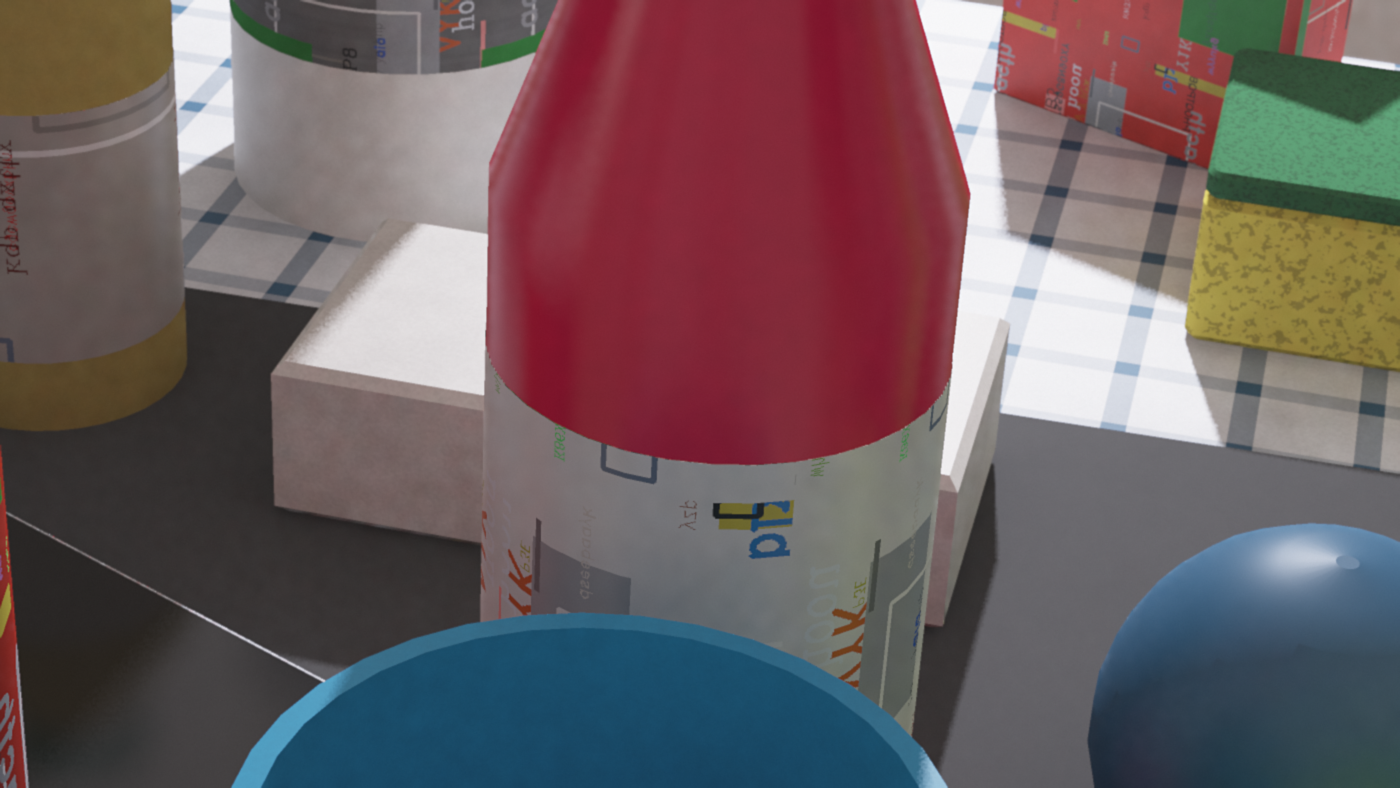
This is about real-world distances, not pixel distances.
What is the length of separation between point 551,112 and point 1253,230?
28.4 cm

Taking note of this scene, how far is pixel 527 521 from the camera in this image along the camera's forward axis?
0.372 m

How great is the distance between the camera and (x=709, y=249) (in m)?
0.342

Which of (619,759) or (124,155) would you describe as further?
(124,155)

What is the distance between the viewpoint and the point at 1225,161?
0.604 meters

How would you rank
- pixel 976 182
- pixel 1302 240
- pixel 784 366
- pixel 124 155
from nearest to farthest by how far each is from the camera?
pixel 784 366, pixel 124 155, pixel 1302 240, pixel 976 182

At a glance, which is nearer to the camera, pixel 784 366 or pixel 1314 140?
pixel 784 366

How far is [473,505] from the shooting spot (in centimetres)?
53.5

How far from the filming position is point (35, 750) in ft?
1.546

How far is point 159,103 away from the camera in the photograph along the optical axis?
0.550 meters

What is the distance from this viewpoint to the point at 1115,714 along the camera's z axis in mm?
438

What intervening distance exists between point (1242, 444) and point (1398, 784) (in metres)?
0.177

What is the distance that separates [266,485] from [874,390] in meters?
0.223

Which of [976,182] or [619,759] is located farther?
[976,182]

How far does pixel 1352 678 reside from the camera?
0.417 metres

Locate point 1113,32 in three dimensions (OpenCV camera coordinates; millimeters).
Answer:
(96, -84, 691)

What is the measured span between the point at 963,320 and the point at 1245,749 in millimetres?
155

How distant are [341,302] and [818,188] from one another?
223 millimetres

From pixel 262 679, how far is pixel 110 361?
0.327ft

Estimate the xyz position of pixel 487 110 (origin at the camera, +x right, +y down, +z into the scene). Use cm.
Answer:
(-4.5, -6.0, 62.9)

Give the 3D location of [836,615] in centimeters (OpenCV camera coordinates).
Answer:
(1.7, 2.8, 37.2)

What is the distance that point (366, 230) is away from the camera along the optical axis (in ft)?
2.091

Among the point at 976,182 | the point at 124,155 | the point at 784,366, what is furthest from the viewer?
the point at 976,182
